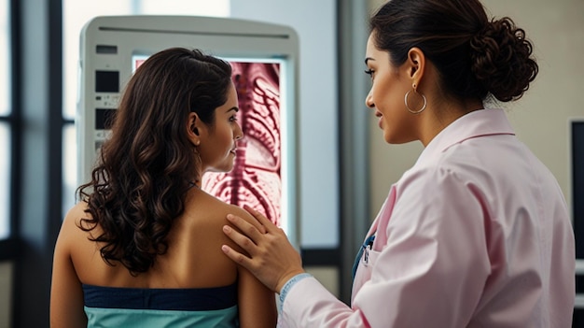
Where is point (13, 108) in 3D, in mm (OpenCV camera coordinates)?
(-1236, -244, 2918)

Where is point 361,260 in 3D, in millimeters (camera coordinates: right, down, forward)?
(123, 171, 1168)

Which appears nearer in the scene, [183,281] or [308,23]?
[183,281]

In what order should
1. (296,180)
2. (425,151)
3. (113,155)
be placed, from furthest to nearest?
(296,180), (113,155), (425,151)

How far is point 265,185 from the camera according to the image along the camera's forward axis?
226 centimetres

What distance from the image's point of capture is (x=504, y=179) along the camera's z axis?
950 millimetres

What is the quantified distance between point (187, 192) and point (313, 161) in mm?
2032

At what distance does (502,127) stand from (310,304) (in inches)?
16.6

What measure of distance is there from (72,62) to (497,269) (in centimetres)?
250

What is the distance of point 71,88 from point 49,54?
0.18 metres

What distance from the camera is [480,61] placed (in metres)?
1.05

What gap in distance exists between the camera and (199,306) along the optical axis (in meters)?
1.19

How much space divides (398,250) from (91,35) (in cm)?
144

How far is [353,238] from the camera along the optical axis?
3275 millimetres

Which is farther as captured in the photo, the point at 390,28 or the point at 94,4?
the point at 94,4

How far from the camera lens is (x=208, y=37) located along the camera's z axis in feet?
6.89

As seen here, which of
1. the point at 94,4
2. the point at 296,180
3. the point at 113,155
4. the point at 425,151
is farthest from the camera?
the point at 94,4

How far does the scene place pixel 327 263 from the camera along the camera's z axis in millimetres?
3281

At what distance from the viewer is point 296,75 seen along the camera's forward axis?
7.22 ft

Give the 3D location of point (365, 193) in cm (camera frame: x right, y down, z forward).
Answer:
(36, 15, 321)

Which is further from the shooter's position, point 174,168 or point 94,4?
point 94,4

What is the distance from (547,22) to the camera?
10.5 ft

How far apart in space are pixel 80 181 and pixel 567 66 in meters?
2.37
